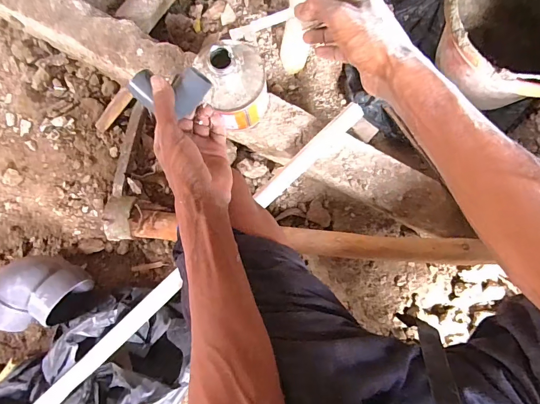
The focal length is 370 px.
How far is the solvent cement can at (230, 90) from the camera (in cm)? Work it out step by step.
Endpoints: (231, 39), (232, 130)
Real size ≈ 12.9 cm
Size in the image = √((232 − 231)² + (130 − 39)²) = 91 px
Depth = focal length × real size / size in the image = 370 × 12.9 / 91 = 52.5 cm
